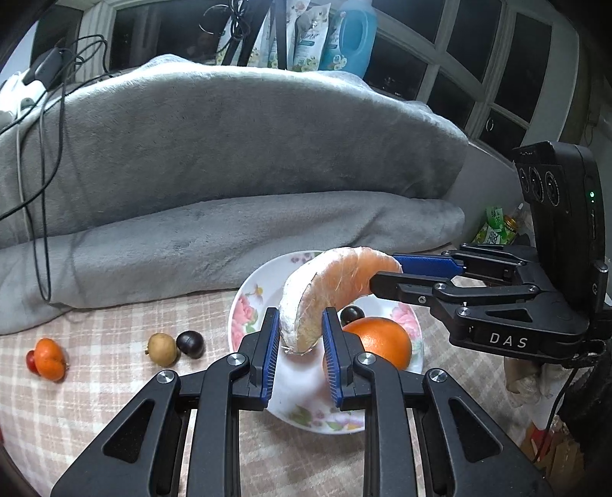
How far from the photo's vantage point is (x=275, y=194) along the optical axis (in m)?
0.24

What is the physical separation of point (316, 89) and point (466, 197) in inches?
17.00

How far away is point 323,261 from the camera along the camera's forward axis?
132 millimetres

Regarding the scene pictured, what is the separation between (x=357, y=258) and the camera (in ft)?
0.48

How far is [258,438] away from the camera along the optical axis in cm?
14.2

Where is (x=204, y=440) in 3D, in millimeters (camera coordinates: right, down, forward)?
(-25, 48, 42)

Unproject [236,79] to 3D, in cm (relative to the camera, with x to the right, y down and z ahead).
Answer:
(-5.2, -14.1, 14.5)

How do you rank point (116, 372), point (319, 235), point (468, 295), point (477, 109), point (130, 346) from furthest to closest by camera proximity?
point (477, 109) → point (319, 235) → point (130, 346) → point (116, 372) → point (468, 295)

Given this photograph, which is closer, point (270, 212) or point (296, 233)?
point (270, 212)

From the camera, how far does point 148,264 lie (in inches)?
6.97

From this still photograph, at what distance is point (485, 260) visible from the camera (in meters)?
0.13

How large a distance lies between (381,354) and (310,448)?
0.329ft

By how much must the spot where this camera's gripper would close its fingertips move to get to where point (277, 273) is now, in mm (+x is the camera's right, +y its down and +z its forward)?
(-23, -16, 98)

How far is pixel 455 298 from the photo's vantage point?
3.97 inches

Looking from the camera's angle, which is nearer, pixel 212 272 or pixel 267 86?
pixel 267 86

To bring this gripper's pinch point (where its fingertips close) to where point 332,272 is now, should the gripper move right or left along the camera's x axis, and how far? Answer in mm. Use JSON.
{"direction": "right", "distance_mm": 18}

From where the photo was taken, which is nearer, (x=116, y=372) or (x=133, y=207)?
(x=116, y=372)

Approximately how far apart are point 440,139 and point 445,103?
1.38 metres

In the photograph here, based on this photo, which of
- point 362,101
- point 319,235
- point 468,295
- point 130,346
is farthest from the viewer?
point 319,235

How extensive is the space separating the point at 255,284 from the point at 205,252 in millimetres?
54

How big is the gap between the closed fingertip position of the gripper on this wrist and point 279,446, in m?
0.12

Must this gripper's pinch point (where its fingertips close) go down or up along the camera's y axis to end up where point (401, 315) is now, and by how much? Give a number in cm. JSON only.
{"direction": "down", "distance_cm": 2.8}

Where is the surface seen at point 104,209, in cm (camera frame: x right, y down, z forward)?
(-19.1, -4.4, 16.6)

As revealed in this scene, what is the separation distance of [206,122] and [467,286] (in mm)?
419

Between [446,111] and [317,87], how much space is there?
1586 mm

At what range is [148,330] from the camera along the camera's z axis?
18.1 centimetres

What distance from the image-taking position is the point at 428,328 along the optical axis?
0.25m
